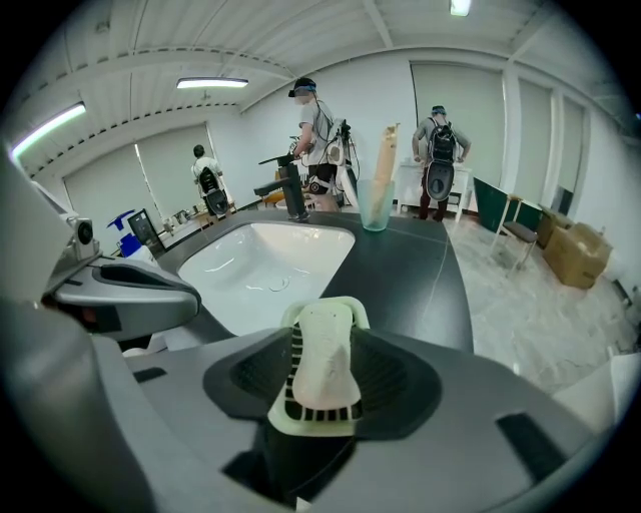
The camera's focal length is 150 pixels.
### Let me know the depth of the surface at (394, 148). Measure in inches.
Roughly 7.7 in.

### i need the depth for the surface at (380, 126)
Measure in inches.
Roughly 74.0 in.

### dist the surface at (382, 328) to the surface at (382, 276) (inches)?
Roughly 3.1 in.

### Give me the range from the camera to the surface at (345, 157). Measure in inches.
Roughly 44.4 in.

### how far the surface at (394, 148) from the surface at (393, 146)
Measure in inches.
Roughly 0.2 in.

